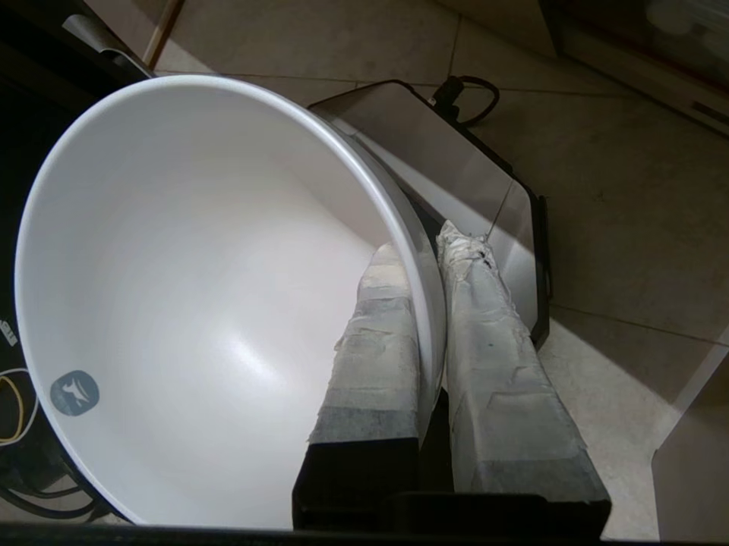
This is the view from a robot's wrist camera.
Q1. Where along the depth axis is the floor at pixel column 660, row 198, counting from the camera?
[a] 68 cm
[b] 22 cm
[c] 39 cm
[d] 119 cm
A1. a

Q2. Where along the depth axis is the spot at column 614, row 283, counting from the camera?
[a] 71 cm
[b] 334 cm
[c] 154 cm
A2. a

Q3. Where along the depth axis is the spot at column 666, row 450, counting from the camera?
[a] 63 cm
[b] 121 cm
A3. a

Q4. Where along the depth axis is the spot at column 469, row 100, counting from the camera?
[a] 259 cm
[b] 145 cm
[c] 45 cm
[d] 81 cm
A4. d

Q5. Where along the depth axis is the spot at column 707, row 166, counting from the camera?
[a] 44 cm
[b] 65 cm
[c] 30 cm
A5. b

